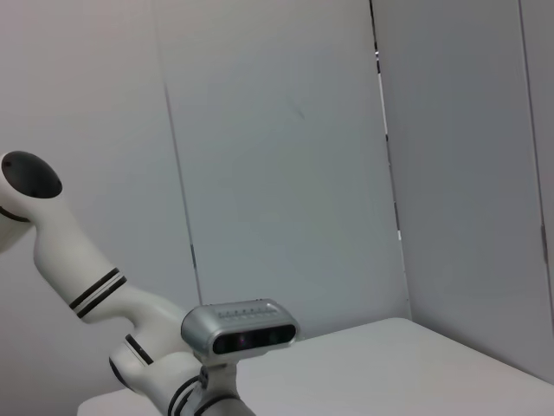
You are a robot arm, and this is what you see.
the spot at (189, 142) range from camera (cm):
92.6
viewer distance to the spot at (398, 296) (cm):
109.1
viewer distance to the spot at (467, 327) (cm):
92.5
depth at the spot at (458, 279) (cm):
92.7
